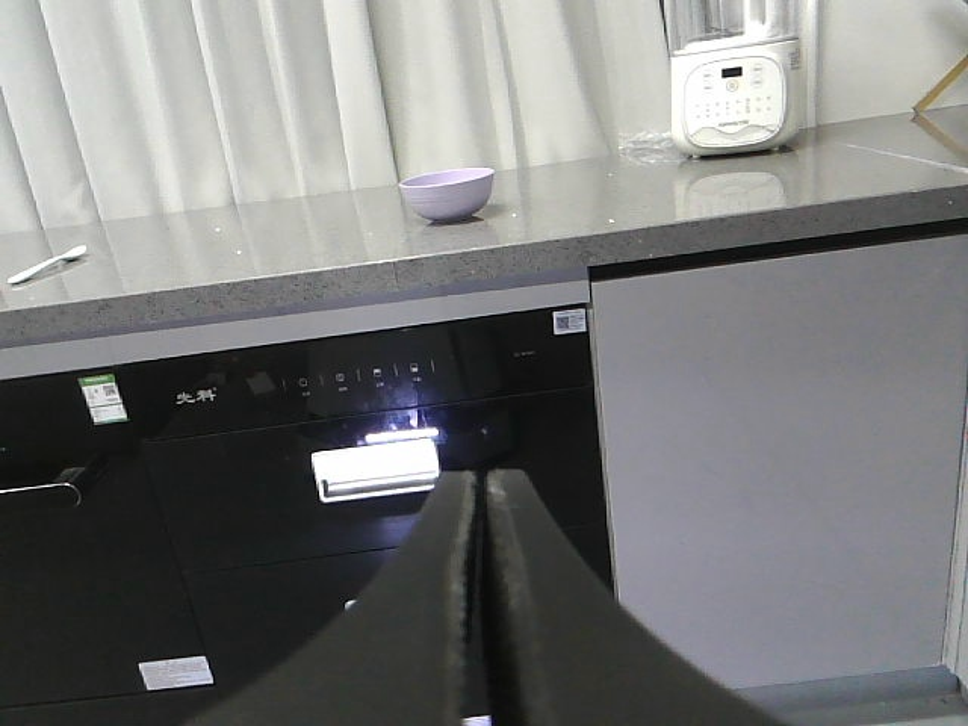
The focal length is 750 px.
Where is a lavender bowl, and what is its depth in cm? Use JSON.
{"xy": [448, 195], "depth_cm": 99.6}
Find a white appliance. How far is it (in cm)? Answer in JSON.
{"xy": [737, 76], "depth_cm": 116.5}
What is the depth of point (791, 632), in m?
1.098
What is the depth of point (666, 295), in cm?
90.7
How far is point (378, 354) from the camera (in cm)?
94.0
